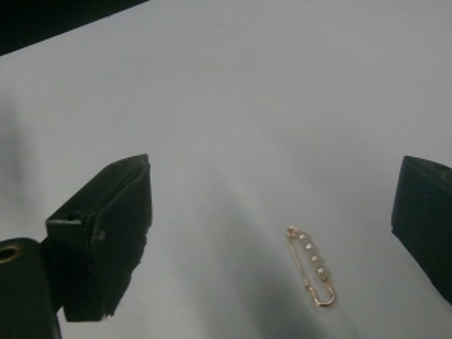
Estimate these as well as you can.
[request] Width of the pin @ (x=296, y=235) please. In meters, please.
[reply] 0.011 meters
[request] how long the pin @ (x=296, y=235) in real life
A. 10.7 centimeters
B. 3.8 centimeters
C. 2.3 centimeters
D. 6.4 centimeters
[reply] B
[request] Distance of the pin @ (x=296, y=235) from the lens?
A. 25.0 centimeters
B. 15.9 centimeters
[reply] B
